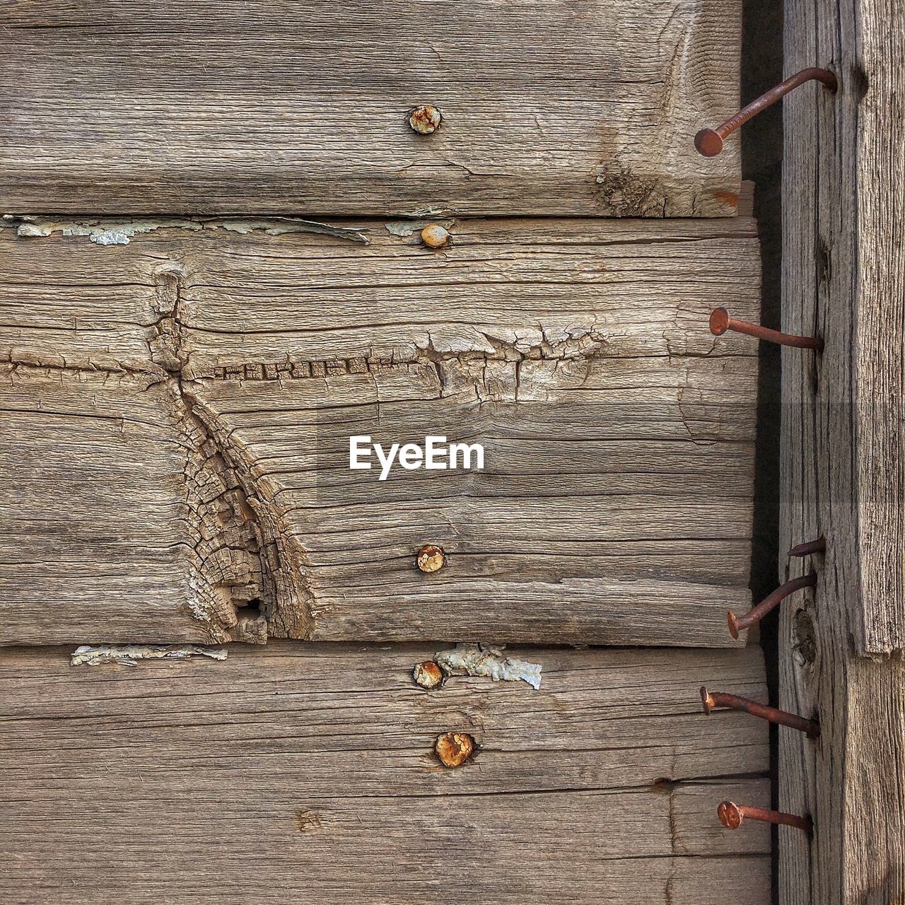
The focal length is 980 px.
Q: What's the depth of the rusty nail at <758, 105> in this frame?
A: 295 millimeters
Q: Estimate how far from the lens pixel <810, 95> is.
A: 316 millimeters
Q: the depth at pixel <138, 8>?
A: 321 millimeters
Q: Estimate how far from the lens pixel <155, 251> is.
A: 330 millimeters
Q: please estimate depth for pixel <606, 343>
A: 331 millimeters
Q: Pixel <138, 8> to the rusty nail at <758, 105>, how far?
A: 201 millimeters
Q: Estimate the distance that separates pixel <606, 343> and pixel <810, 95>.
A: 102 millimeters
